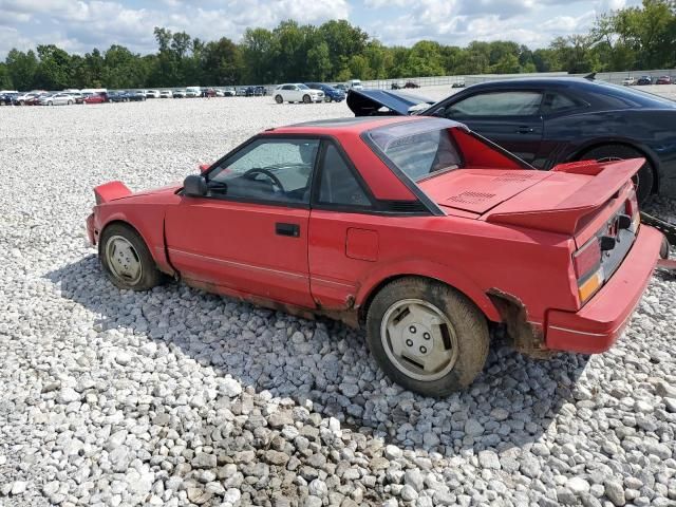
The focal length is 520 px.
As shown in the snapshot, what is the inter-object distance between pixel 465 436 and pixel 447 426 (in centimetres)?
11

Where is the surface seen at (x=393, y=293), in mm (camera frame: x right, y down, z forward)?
(306, 218, 2867)

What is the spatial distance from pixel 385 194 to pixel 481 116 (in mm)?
3992

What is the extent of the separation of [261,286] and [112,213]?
1.75 meters

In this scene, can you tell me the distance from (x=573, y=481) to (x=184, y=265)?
2.98 m

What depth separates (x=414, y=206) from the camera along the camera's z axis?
2859mm

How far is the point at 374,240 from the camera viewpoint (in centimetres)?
290

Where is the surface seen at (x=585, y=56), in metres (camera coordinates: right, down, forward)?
(37.55, -29.86, 78.88)

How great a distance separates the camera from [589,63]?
7788 centimetres

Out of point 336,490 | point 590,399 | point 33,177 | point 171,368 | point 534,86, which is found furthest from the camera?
point 33,177

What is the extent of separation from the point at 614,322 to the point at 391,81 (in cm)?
6820

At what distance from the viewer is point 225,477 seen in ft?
8.16

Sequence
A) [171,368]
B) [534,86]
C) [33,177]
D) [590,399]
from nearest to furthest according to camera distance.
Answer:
[590,399] → [171,368] → [534,86] → [33,177]

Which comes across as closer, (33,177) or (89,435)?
(89,435)

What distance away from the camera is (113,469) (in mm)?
2549

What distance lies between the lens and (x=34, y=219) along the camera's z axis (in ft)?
23.8

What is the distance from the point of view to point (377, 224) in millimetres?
2887

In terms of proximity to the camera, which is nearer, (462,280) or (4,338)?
(462,280)

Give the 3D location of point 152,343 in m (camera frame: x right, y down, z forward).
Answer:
(-1.32, 0.64, 3.71)

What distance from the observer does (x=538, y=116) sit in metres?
5.95

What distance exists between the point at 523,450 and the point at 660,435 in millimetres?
701

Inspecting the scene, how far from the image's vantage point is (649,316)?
3.71 meters

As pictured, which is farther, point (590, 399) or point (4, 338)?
point (4, 338)
